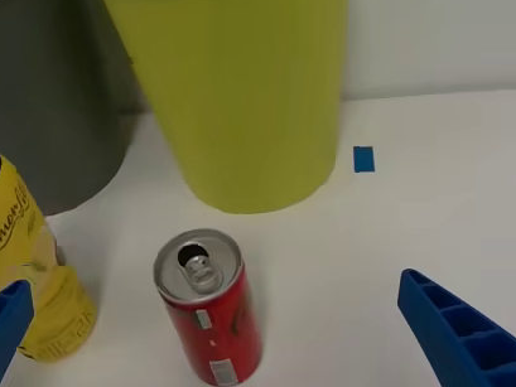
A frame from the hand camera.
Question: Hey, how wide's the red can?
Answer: Close to 0.047 metres.

